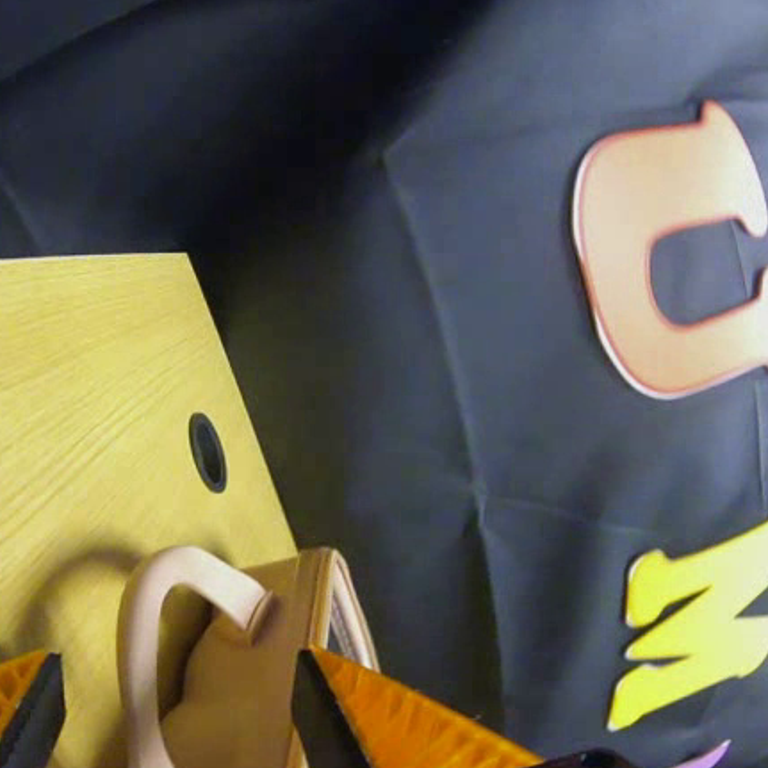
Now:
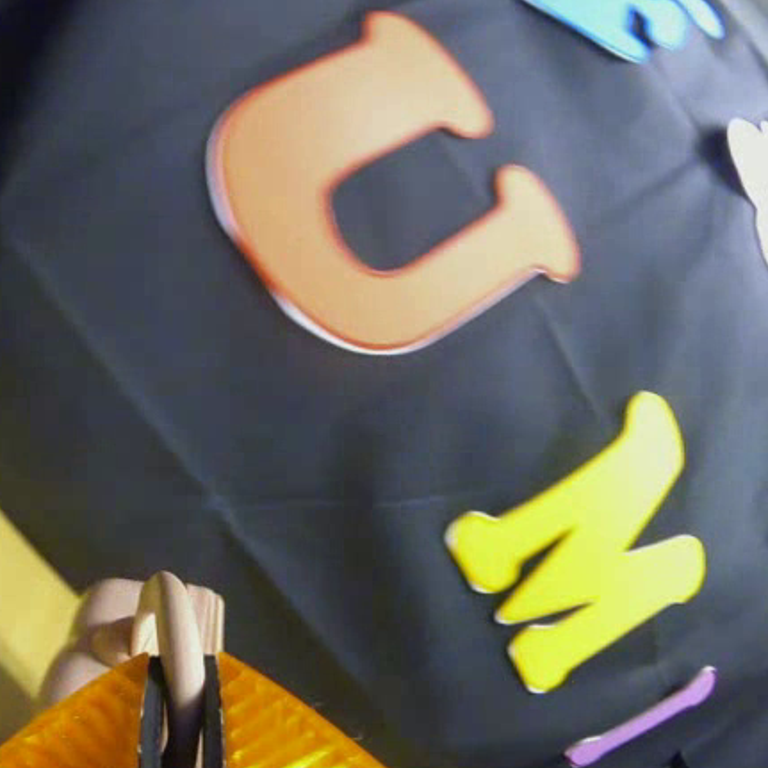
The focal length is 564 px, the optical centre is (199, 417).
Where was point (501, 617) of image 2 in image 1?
[629, 651]
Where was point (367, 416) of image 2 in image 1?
[621, 443]
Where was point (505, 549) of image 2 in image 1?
[661, 591]
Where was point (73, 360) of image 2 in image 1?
[406, 318]
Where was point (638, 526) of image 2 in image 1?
[749, 599]
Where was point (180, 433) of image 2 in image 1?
[473, 415]
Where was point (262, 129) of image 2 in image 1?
[620, 169]
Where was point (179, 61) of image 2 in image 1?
[576, 83]
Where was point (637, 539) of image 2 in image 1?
[743, 610]
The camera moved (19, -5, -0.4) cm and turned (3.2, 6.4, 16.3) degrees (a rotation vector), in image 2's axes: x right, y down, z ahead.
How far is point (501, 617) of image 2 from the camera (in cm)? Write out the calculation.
Match in image 1: (629, 651)
Lens distortion: too large to triangulate
Depth ≈ 50.3 cm
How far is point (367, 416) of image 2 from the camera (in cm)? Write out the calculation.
Match in image 1: (621, 443)
Lens distortion: too large to triangulate
Depth ≈ 45.3 cm
